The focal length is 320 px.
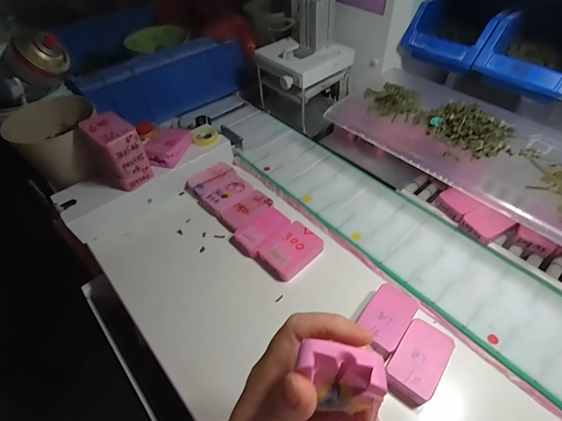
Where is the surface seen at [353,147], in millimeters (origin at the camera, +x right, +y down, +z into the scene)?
(129, -110, 555)

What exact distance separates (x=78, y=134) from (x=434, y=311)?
487mm

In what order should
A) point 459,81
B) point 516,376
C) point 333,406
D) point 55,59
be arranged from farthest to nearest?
point 459,81 > point 55,59 > point 516,376 > point 333,406

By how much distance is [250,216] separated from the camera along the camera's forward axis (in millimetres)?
453

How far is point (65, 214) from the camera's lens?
44.3 centimetres

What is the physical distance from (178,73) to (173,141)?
0.194 metres

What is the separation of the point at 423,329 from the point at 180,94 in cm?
58.5

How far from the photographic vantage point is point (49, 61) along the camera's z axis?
1.483ft

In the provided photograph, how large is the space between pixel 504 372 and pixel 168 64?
67.6 cm

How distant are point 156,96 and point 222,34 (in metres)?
0.173

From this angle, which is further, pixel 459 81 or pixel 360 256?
pixel 459 81

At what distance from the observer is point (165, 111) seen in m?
0.633

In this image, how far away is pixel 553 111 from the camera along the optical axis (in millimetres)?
447

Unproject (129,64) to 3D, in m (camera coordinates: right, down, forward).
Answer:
(-0.253, -0.244, 0.553)

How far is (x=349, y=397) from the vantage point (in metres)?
0.171

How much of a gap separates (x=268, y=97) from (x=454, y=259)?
484 millimetres

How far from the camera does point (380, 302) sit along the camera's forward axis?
0.344 metres

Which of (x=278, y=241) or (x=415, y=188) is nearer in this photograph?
(x=278, y=241)

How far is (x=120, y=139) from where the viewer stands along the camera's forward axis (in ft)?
1.318

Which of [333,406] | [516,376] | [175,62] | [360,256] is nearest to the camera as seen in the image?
[333,406]

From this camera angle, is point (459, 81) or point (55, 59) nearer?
point (55, 59)

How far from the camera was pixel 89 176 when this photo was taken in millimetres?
485

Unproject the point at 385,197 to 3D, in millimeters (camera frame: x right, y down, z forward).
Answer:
(158, -19, 469)
